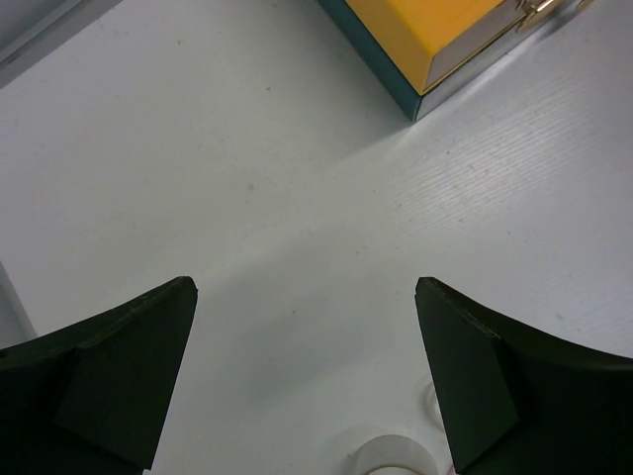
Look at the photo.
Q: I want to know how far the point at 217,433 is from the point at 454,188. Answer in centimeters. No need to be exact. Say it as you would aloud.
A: Thirty-four centimetres
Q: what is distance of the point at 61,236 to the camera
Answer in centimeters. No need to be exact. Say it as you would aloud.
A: Forty-two centimetres
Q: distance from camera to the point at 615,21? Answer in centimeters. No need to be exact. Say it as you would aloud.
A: Thirty-three centimetres
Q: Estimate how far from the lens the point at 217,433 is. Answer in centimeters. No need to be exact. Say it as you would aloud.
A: Forty centimetres
